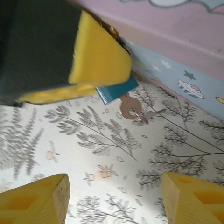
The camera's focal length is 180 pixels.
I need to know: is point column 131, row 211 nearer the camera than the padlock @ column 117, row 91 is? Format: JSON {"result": false}
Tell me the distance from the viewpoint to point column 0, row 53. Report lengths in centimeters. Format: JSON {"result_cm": 8.5}
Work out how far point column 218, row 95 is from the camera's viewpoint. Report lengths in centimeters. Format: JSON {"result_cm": 8.9}
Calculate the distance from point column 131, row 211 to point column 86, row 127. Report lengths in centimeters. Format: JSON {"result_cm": 7.9}
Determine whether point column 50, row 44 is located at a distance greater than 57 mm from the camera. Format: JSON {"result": true}
